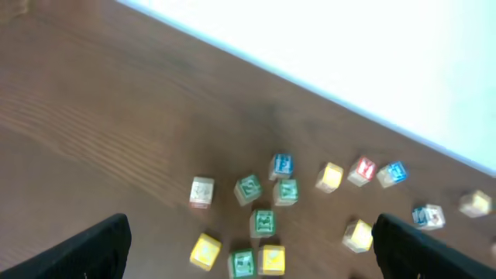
gripper to the scattered cubes near x=263, y=222: go left or go right?
right
In gripper-forward terms, how far away is the scattered cubes near x=263, y=222 from the tips? Give it in inches. Roughly is fine. Leave out the unit.
8
